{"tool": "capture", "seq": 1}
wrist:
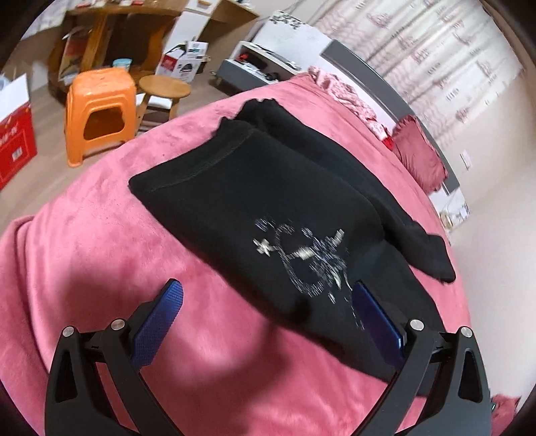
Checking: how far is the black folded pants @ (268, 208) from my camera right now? 17.2 centimetres
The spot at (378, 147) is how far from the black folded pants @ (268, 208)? 97.3 centimetres
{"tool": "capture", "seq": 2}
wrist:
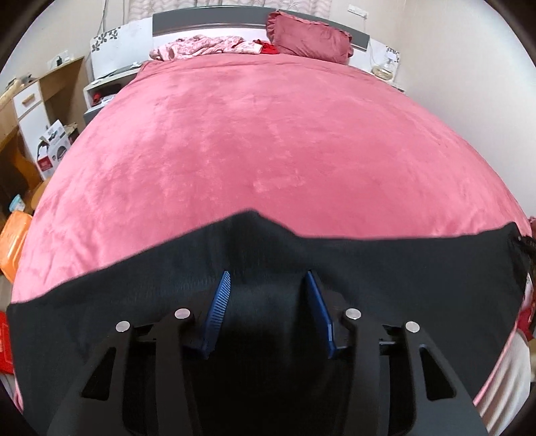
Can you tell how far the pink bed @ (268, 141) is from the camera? 24.6 centimetres
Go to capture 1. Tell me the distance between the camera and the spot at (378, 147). 88.4 centimetres
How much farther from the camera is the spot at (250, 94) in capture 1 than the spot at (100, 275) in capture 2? 26.0 centimetres
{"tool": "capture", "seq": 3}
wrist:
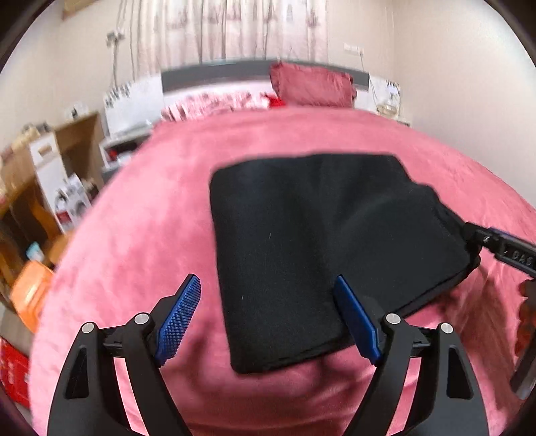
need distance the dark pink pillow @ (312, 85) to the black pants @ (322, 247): 159.4 centimetres
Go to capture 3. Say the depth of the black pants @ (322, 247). 13.1 centimetres
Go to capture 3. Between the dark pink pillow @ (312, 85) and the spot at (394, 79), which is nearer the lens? the dark pink pillow @ (312, 85)
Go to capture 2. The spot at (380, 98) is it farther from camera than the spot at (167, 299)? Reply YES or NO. YES
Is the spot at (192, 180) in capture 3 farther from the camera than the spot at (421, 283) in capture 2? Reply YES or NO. YES
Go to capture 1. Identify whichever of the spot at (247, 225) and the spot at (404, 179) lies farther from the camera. the spot at (404, 179)
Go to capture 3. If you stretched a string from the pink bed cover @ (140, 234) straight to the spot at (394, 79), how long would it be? 256.5 centimetres
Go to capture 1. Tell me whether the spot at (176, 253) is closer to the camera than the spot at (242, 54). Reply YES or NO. YES
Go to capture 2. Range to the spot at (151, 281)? 11.2 centimetres
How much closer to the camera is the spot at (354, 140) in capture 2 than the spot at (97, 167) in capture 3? 98.3 centimetres
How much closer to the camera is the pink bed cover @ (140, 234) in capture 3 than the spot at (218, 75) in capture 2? 23.2 centimetres
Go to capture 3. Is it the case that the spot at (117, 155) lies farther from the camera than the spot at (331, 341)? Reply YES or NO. YES
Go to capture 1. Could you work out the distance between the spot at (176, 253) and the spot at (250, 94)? 37.1 centimetres
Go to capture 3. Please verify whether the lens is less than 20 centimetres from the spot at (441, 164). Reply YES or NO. NO
